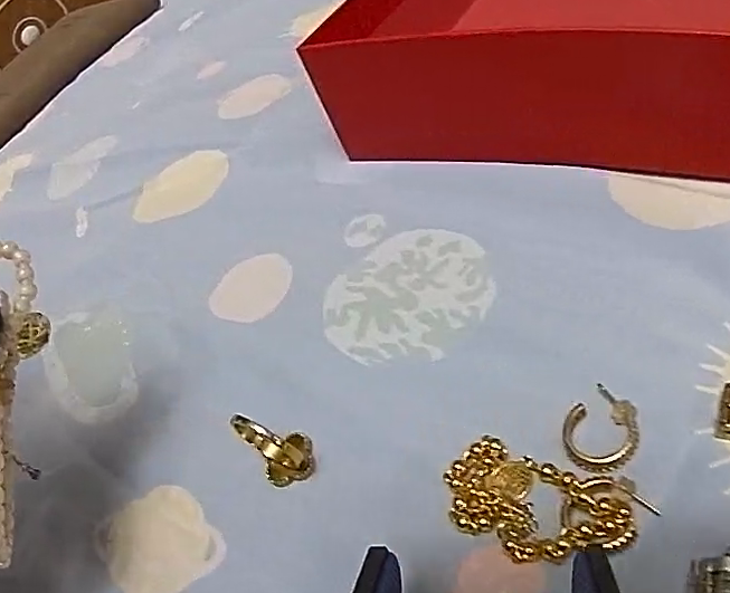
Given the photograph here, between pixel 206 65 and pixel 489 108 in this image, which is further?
pixel 206 65

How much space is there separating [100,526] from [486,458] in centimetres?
11.2

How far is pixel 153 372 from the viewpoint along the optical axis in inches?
8.36

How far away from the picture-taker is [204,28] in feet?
1.385

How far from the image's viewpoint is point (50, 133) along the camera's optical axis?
408mm

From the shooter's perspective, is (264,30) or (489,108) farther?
(264,30)

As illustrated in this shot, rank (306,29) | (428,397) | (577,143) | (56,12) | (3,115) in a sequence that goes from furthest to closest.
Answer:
(56,12)
(3,115)
(306,29)
(577,143)
(428,397)

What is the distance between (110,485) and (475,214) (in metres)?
0.135

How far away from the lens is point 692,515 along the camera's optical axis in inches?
4.86

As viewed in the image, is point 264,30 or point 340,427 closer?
point 340,427

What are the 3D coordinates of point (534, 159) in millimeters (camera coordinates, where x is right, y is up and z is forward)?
(52, 44, 209)

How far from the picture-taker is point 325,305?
0.202 metres

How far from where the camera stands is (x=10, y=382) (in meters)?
0.142

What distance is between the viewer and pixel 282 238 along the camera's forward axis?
0.233 metres

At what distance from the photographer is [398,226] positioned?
8.47 inches

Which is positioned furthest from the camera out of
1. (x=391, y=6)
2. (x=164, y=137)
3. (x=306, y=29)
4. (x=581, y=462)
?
(x=306, y=29)

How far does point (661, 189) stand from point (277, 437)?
128 mm

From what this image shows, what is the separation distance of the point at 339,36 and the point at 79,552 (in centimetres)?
18.7

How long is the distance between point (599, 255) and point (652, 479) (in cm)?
6.8

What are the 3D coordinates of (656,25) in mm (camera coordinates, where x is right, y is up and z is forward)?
(115, 116, 252)

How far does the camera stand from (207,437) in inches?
7.30

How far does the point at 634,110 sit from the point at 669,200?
0.091ft

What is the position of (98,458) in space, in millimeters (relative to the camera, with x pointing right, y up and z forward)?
(-83, -47, 197)
